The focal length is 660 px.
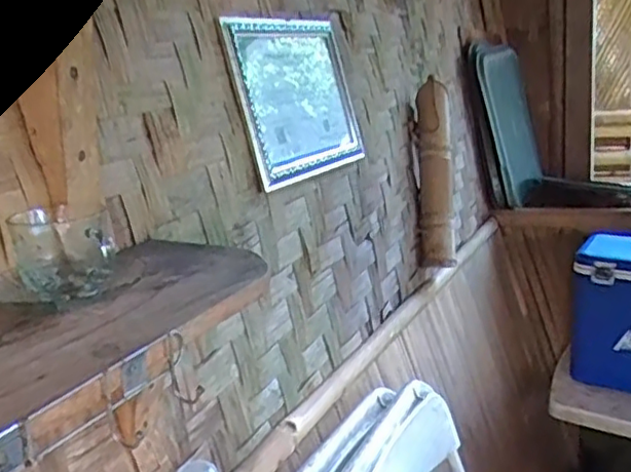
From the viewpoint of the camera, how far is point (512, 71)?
6.971 feet

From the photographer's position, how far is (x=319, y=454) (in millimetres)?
939

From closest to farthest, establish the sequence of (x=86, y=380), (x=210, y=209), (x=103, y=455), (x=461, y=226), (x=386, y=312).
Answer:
(x=86, y=380) < (x=103, y=455) < (x=210, y=209) < (x=386, y=312) < (x=461, y=226)

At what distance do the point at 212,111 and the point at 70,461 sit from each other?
0.486m

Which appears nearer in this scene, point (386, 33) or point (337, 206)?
point (337, 206)

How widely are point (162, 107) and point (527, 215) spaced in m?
1.457

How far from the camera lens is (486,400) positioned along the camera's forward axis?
1.660 metres

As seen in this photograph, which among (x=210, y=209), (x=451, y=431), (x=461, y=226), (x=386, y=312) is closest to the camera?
(x=210, y=209)

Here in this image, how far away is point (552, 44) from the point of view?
2269mm

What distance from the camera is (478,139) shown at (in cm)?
197.1

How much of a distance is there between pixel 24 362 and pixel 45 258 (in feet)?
0.377

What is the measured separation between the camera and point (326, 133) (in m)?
1.187

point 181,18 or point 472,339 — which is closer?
point 181,18

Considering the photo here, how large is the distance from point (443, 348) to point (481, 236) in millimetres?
492

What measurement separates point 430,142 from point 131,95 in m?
0.900

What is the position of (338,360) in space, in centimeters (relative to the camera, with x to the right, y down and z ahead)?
(4.0, 21.5, 114.1)

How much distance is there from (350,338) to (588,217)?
1.118 metres

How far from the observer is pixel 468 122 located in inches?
76.39

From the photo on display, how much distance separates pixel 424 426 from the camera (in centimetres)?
110.3

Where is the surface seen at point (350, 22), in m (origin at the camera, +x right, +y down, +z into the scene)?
(0.073, -0.443, 1.371)

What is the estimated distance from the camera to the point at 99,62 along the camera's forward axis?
74.8 centimetres

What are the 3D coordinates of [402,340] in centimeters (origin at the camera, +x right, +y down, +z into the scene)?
(17.5, 21.0, 133.9)

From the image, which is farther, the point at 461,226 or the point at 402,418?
the point at 461,226
